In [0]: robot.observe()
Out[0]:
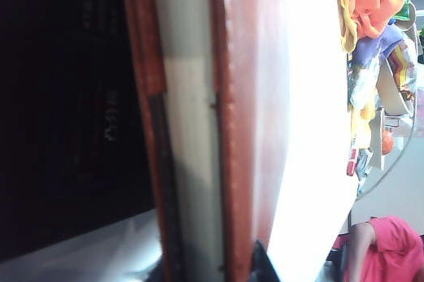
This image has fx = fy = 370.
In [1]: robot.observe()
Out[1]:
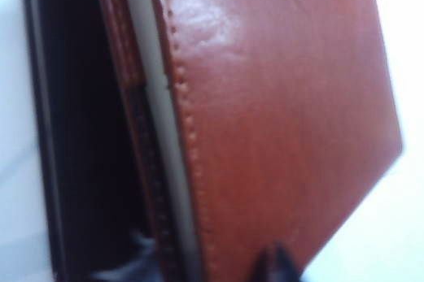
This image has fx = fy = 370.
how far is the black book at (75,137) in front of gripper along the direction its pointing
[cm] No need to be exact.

6 cm

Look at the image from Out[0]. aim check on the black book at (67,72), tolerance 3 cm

no

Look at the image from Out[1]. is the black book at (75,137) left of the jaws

yes

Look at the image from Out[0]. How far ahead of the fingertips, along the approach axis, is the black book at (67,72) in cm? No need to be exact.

5 cm

